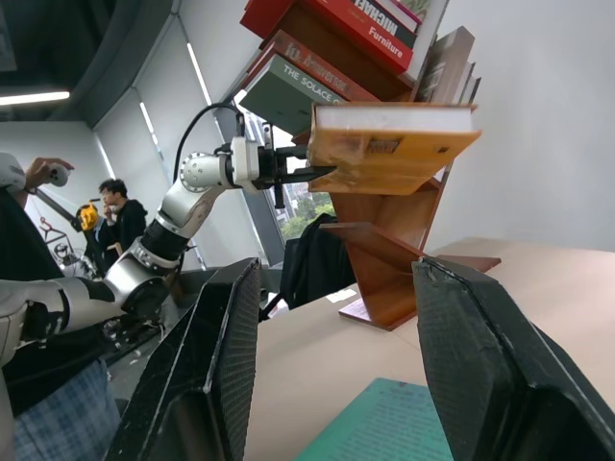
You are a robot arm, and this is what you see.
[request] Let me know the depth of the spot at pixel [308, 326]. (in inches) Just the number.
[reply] 28.2
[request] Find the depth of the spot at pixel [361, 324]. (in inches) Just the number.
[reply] 25.2
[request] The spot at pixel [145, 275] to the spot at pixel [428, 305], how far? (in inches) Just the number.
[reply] 19.3
